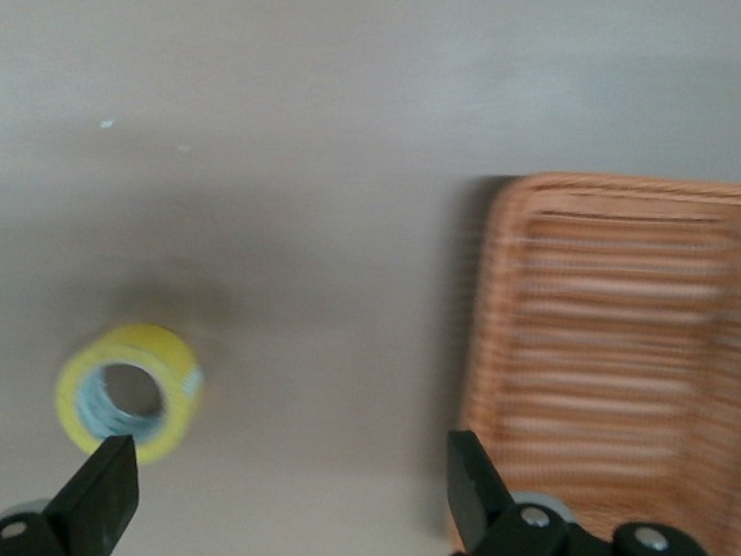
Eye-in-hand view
Would the fingertips overshoot the basket located at (613,391) if the gripper advanced 25 inches? Yes or no?
Answer: Yes
Toward the basket located at (613,391): must the tape located at (89,414) shift left or right in the frame?
Answer: right
